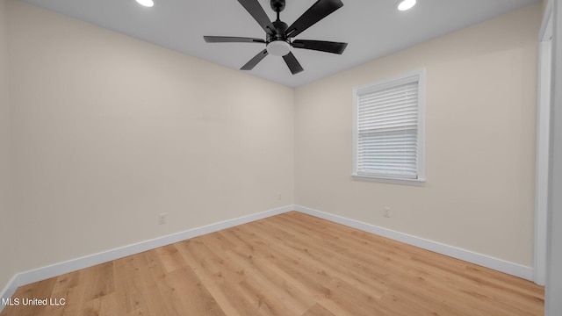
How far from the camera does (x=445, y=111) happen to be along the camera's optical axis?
225 centimetres

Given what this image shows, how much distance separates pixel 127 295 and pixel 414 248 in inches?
121

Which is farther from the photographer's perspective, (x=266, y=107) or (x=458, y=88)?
(x=266, y=107)

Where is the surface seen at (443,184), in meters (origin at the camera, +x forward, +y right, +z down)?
(2.27, 1.93, 0.32)

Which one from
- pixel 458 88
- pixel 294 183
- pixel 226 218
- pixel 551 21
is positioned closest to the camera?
pixel 551 21

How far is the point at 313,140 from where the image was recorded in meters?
3.71

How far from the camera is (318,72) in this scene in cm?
328

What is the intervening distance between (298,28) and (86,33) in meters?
2.26

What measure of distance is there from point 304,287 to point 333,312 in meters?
0.33

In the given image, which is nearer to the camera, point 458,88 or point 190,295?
point 190,295

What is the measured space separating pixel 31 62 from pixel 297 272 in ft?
10.6

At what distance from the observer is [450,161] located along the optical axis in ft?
7.30

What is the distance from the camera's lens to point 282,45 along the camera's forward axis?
1.66 meters

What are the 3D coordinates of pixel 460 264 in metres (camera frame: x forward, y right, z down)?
(2.05, 1.92, 1.14)

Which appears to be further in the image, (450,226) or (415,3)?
(450,226)

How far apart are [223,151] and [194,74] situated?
1199 millimetres

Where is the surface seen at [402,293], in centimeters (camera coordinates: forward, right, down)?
(164, 104, 116)

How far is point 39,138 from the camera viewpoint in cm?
184

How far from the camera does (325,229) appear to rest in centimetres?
303

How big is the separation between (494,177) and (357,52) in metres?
2.12

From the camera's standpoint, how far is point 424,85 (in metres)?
2.40

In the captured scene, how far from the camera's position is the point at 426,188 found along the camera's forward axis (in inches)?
94.3

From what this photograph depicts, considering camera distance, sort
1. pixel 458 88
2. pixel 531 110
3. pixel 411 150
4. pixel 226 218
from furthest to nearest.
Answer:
pixel 226 218 > pixel 411 150 > pixel 458 88 > pixel 531 110
